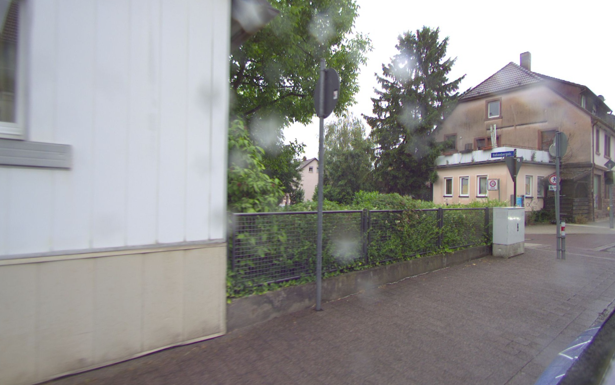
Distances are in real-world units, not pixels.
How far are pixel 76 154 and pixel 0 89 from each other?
70cm

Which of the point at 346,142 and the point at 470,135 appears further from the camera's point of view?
the point at 346,142

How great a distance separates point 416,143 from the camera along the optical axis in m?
26.9

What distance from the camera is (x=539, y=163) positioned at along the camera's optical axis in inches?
856

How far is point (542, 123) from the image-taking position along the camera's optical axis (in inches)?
938

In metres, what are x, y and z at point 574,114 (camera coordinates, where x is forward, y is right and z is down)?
(22.43, 18.09, -5.06)

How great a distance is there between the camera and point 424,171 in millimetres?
27191

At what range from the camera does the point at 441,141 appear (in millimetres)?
26807

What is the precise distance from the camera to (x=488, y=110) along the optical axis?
26749 mm

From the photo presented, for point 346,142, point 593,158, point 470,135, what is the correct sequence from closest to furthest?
point 593,158 < point 470,135 < point 346,142

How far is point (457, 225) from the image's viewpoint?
703 cm

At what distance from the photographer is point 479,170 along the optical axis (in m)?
22.3

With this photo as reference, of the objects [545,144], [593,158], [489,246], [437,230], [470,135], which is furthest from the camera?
[470,135]

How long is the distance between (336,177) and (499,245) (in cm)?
3518

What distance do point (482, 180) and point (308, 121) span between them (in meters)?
14.5

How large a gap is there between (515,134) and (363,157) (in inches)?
740

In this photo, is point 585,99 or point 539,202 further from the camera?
point 585,99

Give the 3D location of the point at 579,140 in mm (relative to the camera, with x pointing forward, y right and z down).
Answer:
(22145, 18232, -3375)

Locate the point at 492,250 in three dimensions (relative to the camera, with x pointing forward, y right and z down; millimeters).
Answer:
(7826, 4380, 1322)

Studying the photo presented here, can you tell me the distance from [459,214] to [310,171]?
52.2 metres

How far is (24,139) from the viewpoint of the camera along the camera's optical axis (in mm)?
2417

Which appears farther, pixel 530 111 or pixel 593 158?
pixel 530 111

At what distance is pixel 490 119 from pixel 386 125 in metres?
8.21
